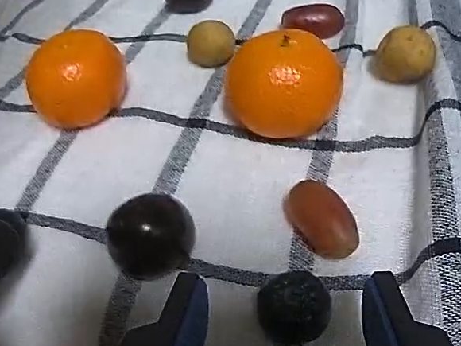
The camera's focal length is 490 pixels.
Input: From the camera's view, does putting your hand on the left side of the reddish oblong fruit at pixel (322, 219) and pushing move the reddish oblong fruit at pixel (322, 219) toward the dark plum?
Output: no
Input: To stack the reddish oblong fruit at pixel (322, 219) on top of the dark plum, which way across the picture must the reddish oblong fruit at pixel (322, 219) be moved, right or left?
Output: left
